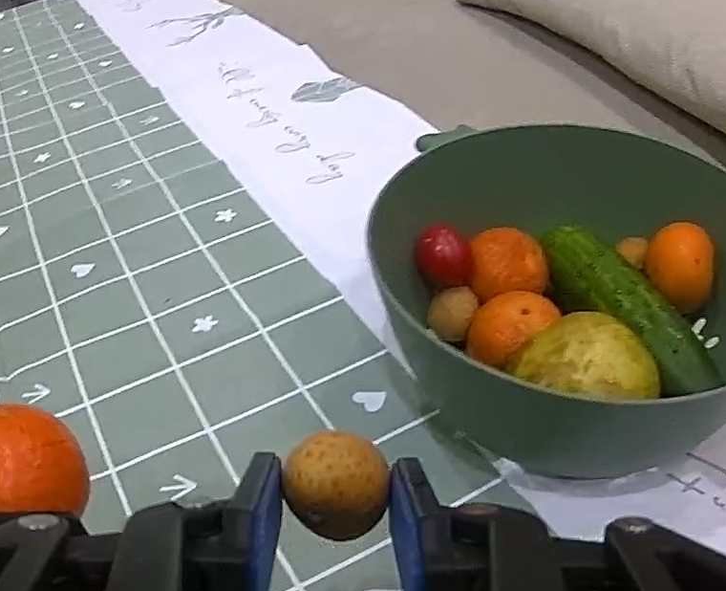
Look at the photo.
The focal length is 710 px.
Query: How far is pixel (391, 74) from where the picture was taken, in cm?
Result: 61.4 centimeters.
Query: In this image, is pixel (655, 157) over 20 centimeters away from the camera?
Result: Yes.
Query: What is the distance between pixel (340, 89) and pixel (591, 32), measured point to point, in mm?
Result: 221 millimeters.
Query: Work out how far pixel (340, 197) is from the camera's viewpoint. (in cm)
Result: 46.7 centimeters.
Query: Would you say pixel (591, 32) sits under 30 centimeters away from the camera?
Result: No.
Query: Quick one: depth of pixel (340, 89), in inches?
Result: 23.5 inches.
